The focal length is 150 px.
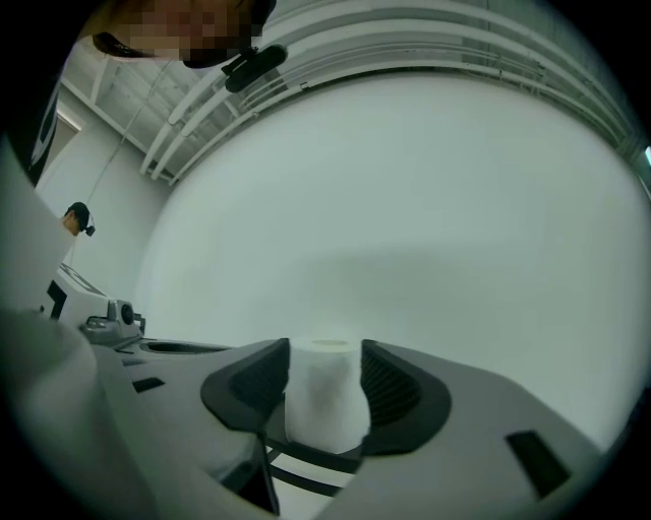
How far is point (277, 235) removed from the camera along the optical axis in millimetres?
292

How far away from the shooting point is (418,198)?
8.89 inches

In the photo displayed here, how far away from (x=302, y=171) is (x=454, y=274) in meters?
0.38

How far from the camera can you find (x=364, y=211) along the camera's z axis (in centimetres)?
24.8

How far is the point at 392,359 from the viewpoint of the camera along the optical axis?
0.222ft

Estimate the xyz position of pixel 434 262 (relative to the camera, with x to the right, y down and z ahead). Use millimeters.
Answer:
(148, 4, 184)

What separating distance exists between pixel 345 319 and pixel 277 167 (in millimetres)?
455

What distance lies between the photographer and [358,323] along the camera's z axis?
0.19 meters

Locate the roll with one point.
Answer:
(326,401)

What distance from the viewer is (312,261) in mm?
243

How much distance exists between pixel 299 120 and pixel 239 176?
381mm

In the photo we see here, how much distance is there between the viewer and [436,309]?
0.534ft

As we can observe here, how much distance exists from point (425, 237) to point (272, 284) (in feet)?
0.83

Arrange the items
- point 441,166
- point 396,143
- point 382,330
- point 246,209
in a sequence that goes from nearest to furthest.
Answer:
1. point 382,330
2. point 441,166
3. point 396,143
4. point 246,209

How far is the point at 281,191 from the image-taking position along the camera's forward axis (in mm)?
350

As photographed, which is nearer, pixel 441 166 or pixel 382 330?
pixel 382 330

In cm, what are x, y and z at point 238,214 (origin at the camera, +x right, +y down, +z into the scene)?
(-24.0, -12.4, 38.2)

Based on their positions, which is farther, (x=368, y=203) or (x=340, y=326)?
(x=368, y=203)
